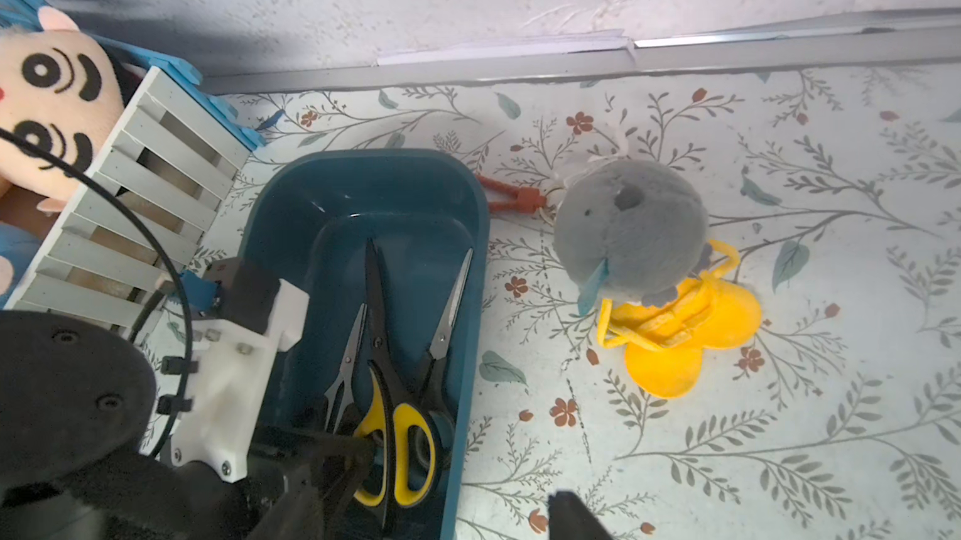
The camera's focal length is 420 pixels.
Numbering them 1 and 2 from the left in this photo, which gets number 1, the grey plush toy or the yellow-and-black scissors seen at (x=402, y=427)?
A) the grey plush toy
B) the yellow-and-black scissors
B
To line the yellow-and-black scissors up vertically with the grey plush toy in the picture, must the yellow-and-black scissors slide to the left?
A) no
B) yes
A
